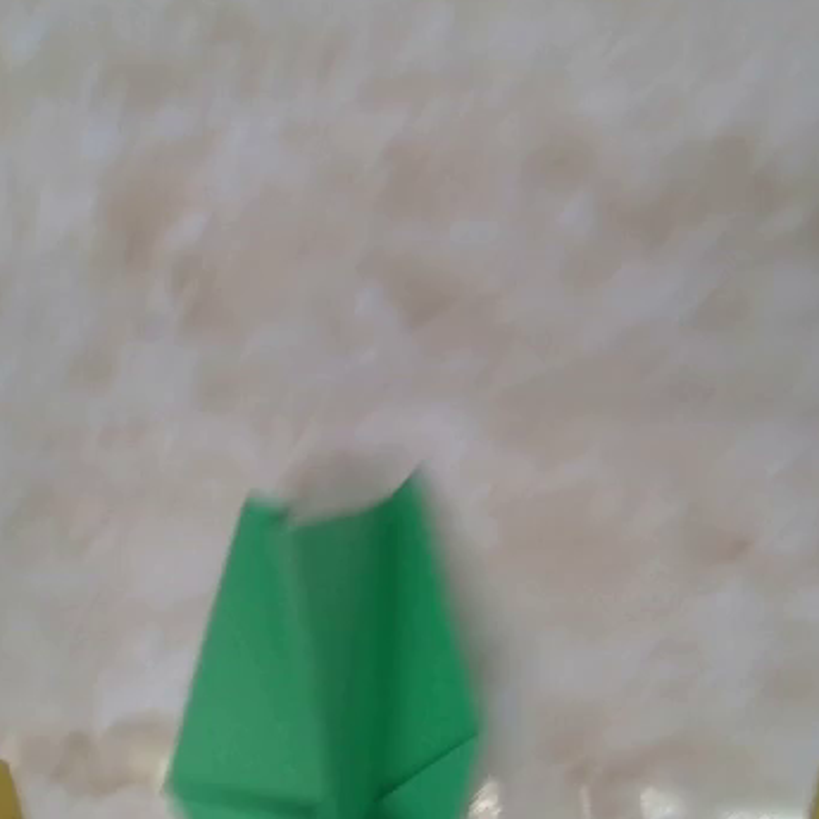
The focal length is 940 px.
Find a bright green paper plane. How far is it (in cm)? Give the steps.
Pixel: (320, 774)
Opposite edges: (185, 711), (470, 768)
Size in pixels = sqrt((470 - 185)^2 + (768 - 711)^2) = 291 px
Real size ≈ 9.8 cm
Distance = focal length * real size / size in pixels = 940 * 9.8 / 291 = 31.7 cm
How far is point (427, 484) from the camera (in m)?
0.335
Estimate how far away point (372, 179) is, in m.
0.377
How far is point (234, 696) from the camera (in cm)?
31.8
